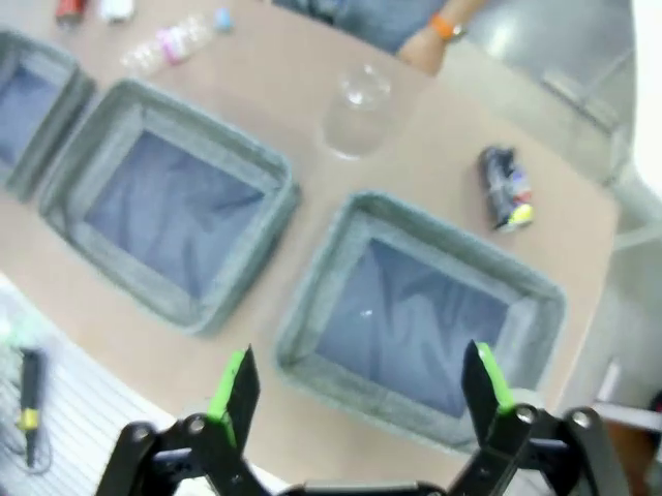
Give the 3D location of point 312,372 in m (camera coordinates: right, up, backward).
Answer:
(-0.019, -0.135, -0.427)

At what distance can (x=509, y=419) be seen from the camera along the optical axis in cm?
9.3

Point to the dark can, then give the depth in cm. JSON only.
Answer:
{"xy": [505, 188], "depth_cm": 44.2}

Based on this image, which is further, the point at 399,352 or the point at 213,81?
the point at 213,81

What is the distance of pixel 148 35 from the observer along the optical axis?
508 millimetres

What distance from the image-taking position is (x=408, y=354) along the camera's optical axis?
0.44 meters

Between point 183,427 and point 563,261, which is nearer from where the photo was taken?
point 183,427

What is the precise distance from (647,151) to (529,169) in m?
0.37

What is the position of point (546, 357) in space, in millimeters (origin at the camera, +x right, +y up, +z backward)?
(245, -114, -370)

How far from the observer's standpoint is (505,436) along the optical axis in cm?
8.7

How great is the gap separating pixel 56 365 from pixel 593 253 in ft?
3.05

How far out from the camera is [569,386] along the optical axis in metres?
1.30

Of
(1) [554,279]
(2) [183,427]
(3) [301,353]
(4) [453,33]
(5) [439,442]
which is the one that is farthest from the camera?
(4) [453,33]

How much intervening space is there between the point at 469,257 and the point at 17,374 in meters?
0.78

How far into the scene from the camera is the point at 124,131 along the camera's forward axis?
462mm

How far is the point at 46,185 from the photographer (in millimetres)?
381

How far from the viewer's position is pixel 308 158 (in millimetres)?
482

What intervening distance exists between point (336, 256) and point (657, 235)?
87.5cm
